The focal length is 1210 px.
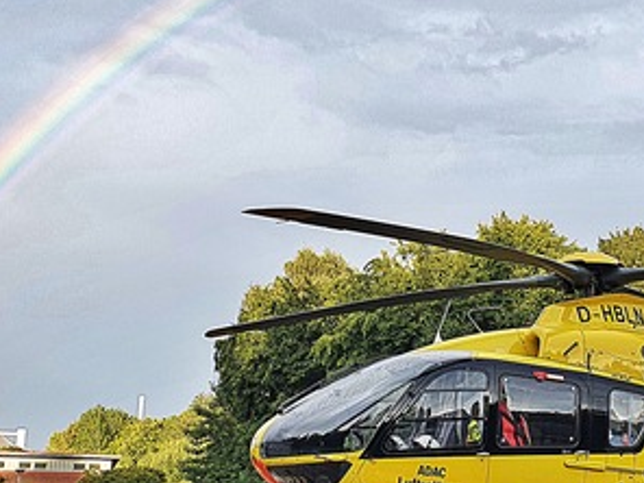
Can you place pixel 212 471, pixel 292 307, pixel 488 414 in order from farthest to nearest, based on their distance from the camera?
pixel 292 307 > pixel 212 471 > pixel 488 414

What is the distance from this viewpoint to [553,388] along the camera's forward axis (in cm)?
1124

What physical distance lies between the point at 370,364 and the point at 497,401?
1.36 meters

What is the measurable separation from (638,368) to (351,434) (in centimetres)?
301

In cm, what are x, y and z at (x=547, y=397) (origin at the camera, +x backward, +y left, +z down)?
(-1121, -211, 146)

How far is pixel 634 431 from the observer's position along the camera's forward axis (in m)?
11.5

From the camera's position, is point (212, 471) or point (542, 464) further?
point (212, 471)

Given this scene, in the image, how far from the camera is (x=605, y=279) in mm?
12237

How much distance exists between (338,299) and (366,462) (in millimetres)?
41333

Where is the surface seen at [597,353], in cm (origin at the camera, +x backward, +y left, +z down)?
(-1165, -269, 110)

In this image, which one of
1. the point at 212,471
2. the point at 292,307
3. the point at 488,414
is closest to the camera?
the point at 488,414

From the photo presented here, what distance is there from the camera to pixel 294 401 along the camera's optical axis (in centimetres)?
1202

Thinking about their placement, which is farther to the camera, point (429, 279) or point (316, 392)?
point (429, 279)

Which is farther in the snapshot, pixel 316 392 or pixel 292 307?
pixel 292 307

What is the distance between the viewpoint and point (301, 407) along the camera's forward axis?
38.0 ft

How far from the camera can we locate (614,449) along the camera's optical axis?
37.3ft

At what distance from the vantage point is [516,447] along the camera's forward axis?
11.0 m

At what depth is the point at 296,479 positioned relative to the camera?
442 inches

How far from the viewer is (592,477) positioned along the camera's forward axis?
11282 mm

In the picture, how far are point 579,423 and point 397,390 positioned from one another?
182 centimetres

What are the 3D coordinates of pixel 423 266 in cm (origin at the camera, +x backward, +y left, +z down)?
(-5049, -426, 106)

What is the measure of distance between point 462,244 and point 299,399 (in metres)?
2.33

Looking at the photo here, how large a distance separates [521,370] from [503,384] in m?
0.22
